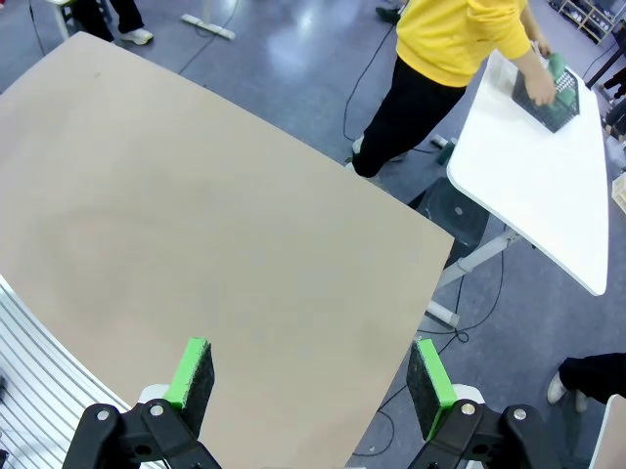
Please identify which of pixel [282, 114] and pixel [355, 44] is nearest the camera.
pixel [282, 114]
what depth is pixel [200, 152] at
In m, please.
0.67 m
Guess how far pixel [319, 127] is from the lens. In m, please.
1.88 m
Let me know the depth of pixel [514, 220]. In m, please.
0.77 m
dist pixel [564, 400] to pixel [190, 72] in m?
2.93 m
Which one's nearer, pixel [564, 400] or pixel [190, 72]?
pixel [564, 400]
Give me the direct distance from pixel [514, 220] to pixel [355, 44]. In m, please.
2.04 m
